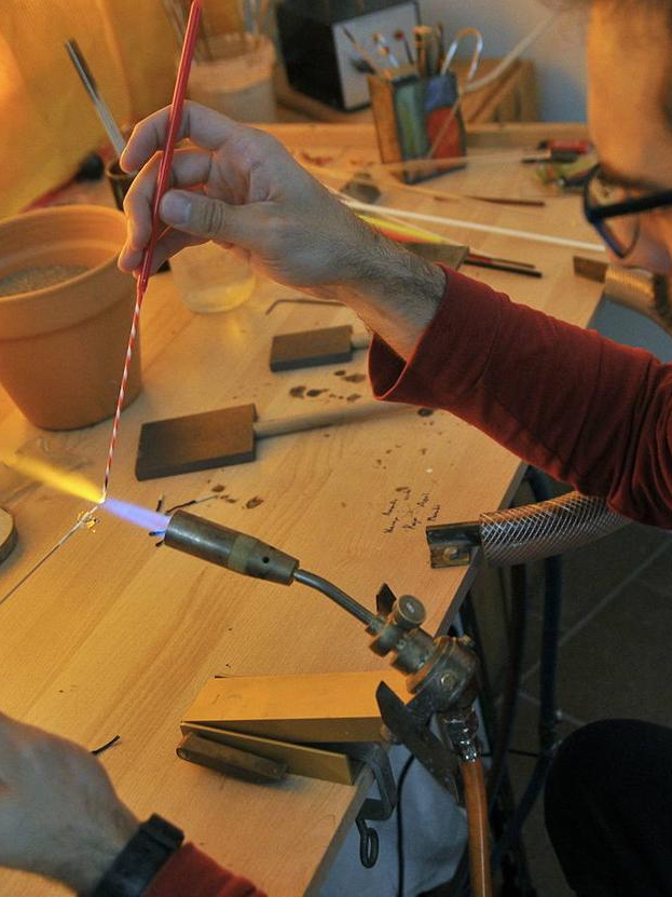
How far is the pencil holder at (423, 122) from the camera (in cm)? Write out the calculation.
Edges: (414, 74), (414, 183)
Real size ≈ 16.8 cm
Size in pixels = 183 - 74 = 109 px
Focal length ≈ 1160 px
Distance = focal length × real size / size in pixels = 1160 × 16.8 / 109 = 178.8 cm
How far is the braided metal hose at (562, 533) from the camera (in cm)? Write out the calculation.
Edges: (483, 557), (626, 519)
Real size ≈ 14.1 cm
Size in pixels = √((626 - 483)² + (557 - 519)²) = 148 px
Distance = focal length × real size / size in pixels = 1160 × 14.1 / 148 = 110.5 cm
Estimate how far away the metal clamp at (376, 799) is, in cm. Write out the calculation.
Edges: (358, 744), (374, 867)
Real size ≈ 10.4 cm
Size in pixels = √((374 - 358)² + (867 - 744)²) = 124 px
Distance = focal length × real size / size in pixels = 1160 × 10.4 / 124 = 97.3 cm
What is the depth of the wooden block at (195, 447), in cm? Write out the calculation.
Edges: (136, 453), (256, 432)
Real size ≈ 13.8 cm
Size in pixels = √((256 - 136)² + (453 - 432)²) = 122 px
Distance = focal length × real size / size in pixels = 1160 × 13.8 / 122 = 131.2 cm
